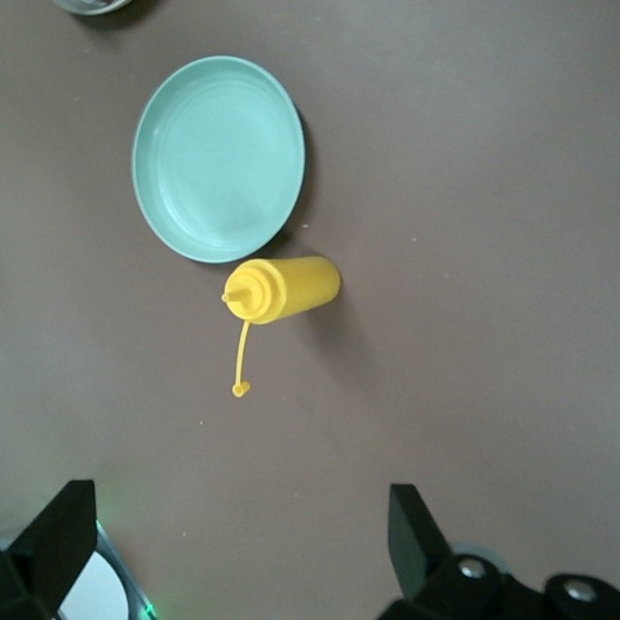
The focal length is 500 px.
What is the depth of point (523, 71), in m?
0.40
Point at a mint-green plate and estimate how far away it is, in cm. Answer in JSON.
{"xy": [220, 145], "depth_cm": 51.2}
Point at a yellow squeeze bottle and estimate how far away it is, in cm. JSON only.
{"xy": [266, 291], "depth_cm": 35.1}
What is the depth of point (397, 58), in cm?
43.4
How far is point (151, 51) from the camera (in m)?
0.54
